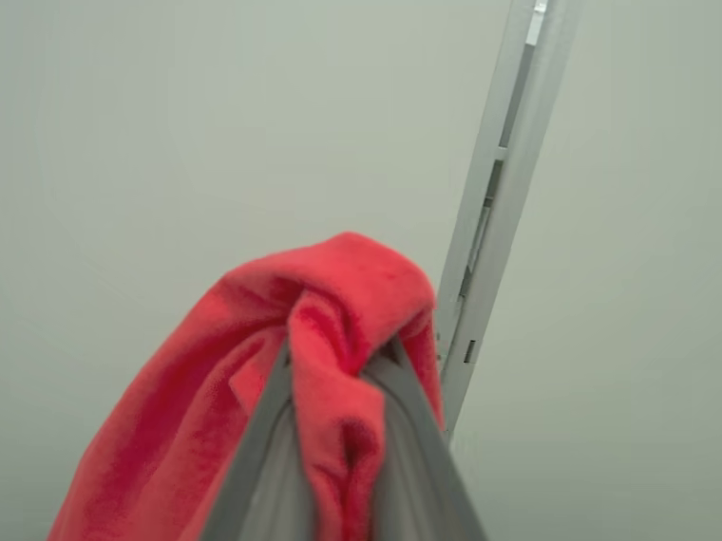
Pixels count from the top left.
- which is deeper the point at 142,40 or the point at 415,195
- The point at 415,195
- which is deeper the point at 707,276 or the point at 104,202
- The point at 707,276
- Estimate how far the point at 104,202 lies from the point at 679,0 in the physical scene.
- Approx. 709 mm
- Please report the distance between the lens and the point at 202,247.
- Approx. 535 mm
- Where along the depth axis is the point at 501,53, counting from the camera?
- Approx. 542 mm
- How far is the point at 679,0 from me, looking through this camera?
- Approx. 556 mm
